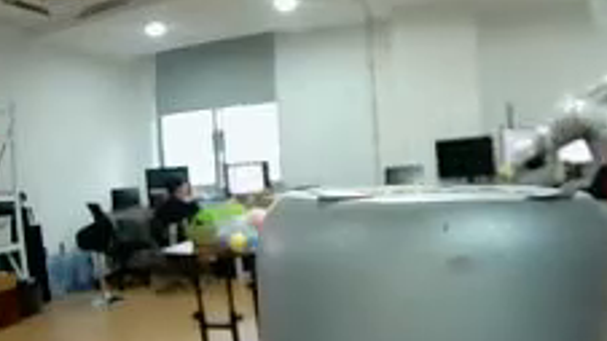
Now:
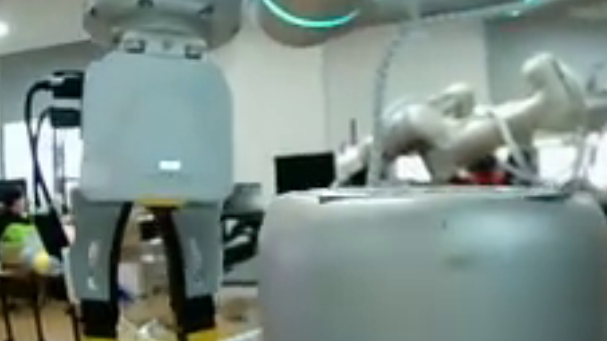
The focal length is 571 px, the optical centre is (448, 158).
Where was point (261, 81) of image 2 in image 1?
[419, 73]
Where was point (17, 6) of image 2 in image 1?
[176, 8]
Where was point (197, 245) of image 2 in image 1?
hidden
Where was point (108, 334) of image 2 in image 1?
hidden
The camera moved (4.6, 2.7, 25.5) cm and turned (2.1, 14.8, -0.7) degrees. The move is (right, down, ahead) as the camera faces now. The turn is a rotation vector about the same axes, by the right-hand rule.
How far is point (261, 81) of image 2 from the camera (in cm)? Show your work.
Same point in image 1: (419, 73)
Lens distortion: too large to triangulate
Depth by eye: about 463.6 cm
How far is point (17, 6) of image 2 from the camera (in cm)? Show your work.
Same point in image 1: (176, 8)
Lens distortion: too large to triangulate
Depth by eye: about 360.9 cm
